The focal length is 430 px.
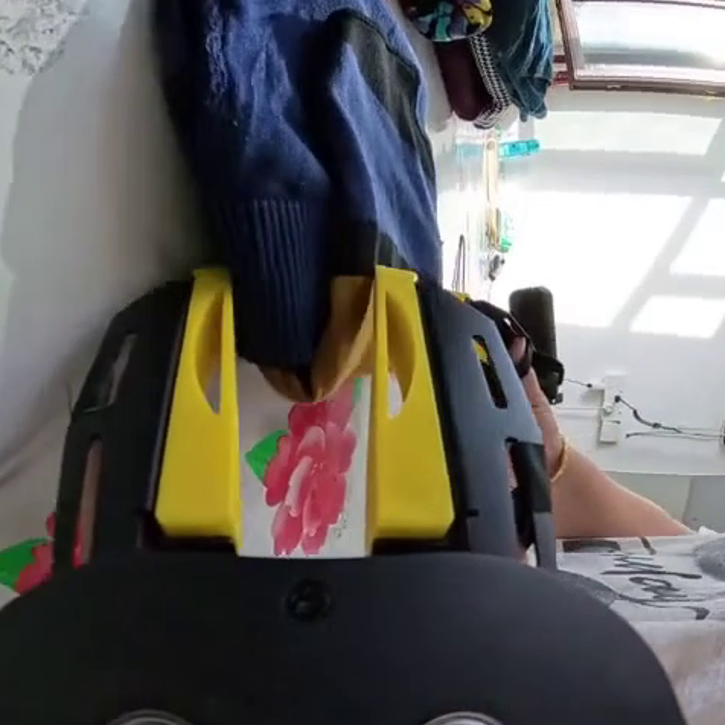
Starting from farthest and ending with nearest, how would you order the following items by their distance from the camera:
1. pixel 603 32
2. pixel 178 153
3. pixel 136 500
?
pixel 603 32 > pixel 178 153 > pixel 136 500

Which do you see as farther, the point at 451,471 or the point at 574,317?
the point at 574,317

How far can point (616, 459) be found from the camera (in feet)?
6.317

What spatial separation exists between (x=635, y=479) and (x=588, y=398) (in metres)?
0.488

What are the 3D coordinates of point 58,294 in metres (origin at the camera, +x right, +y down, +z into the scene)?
(-0.088, -0.016, 0.104)

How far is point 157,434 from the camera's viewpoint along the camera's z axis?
0.074m

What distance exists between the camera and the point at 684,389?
182.2 cm

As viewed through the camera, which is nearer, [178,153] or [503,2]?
[178,153]

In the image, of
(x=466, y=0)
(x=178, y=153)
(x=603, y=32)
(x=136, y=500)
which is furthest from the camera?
(x=603, y=32)

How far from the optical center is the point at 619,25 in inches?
64.36

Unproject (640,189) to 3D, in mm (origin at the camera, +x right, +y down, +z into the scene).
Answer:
(1486, -812, 1864)

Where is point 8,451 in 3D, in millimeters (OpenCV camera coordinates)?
(-97, 31, 95)

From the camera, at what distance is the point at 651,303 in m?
1.872

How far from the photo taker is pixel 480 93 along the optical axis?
668 millimetres

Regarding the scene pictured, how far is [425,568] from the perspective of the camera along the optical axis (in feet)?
0.191

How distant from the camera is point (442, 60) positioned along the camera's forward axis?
0.589 m

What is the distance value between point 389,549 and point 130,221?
124 millimetres

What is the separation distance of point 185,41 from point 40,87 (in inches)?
2.33

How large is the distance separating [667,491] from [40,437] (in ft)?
8.044

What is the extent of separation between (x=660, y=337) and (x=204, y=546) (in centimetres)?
234.0

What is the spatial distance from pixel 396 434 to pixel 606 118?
8.624 ft

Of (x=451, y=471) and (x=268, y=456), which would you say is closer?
(x=451, y=471)

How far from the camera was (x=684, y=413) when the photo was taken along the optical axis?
1.820 m
